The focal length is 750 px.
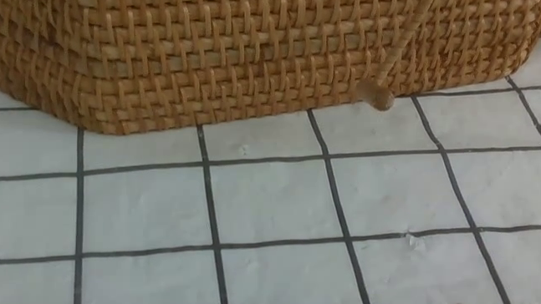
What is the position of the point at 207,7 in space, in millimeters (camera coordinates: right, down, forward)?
(-23, -52, 272)

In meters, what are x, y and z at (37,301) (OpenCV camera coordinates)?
(-0.075, 0.049, 0.239)

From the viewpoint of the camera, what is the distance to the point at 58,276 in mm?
247

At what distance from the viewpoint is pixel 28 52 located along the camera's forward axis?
0.285 m

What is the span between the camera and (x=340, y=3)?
0.947 ft

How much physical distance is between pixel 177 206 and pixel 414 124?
0.362ft

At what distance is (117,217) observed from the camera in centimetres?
26.8

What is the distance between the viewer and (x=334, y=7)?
289 mm

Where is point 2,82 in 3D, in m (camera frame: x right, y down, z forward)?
(-0.110, -0.029, 0.307)

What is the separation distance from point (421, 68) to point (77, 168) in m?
0.149

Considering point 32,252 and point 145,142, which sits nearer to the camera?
point 32,252

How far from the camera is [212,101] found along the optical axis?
0.986 feet

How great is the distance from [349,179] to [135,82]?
0.090 m

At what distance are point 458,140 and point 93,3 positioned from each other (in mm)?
158

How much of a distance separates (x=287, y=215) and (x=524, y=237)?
8.7 cm

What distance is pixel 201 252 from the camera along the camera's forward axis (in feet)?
0.856

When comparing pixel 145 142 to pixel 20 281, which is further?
pixel 145 142

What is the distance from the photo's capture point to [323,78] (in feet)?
1.018

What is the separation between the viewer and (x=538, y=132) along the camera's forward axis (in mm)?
327

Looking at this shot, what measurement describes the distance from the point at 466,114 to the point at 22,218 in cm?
18.9
